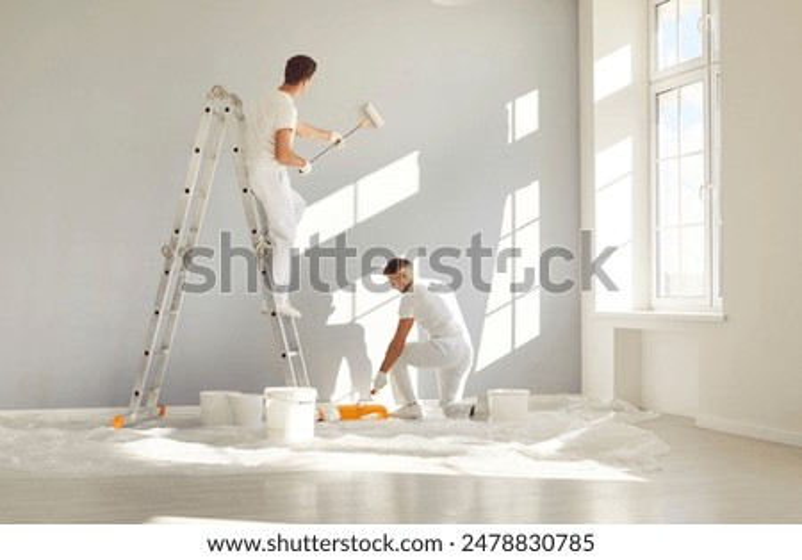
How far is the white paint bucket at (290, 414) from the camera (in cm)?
500.4
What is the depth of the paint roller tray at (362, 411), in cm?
593.0
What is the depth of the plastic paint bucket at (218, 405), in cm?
575.4
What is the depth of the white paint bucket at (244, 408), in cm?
568.8
